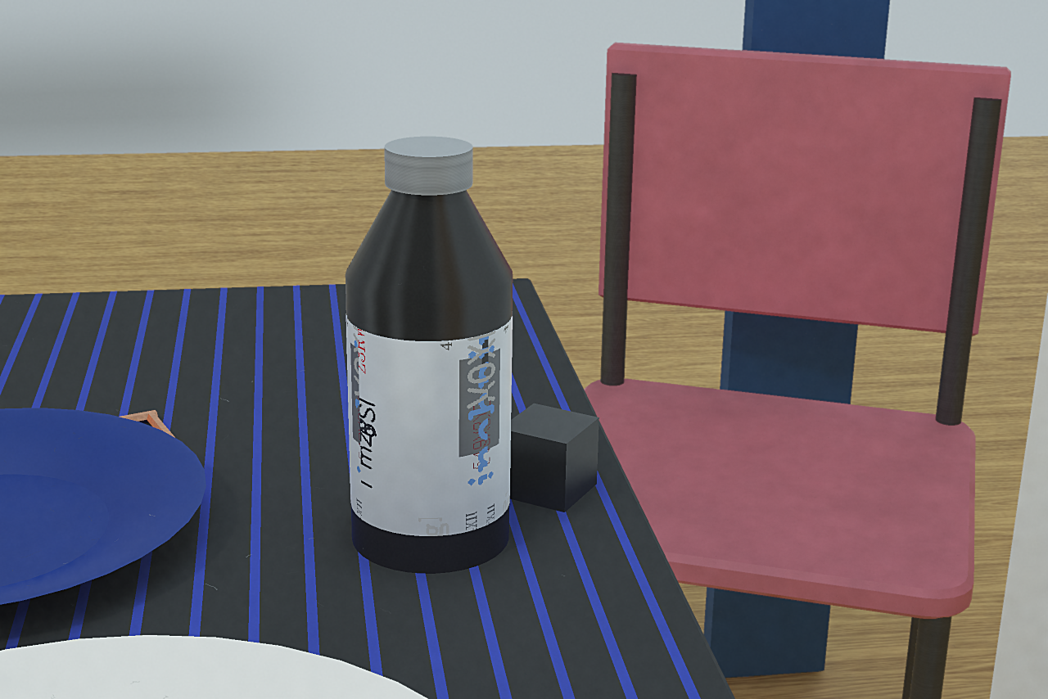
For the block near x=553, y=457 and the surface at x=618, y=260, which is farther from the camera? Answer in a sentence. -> The surface at x=618, y=260 is further.
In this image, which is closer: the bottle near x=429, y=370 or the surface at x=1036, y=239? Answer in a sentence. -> The closer one is the bottle near x=429, y=370.
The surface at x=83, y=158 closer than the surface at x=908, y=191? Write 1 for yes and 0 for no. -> 0
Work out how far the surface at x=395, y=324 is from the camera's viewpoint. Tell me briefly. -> Estimated at 526 millimetres.
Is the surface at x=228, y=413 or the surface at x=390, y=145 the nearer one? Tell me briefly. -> Looks like the surface at x=390, y=145.
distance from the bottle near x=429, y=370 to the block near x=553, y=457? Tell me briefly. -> Just about 88 millimetres.
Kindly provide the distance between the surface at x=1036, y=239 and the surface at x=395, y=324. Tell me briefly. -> Estimated: 3751 millimetres.
